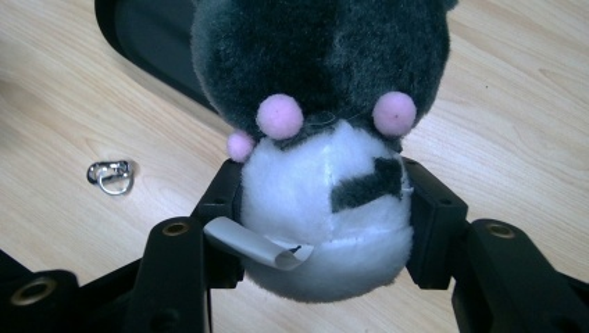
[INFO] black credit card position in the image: Not visible
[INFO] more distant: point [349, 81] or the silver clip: silver clip
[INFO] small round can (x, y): No small round can in this image
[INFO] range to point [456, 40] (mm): 296
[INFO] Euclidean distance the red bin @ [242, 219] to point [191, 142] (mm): No red bin in view
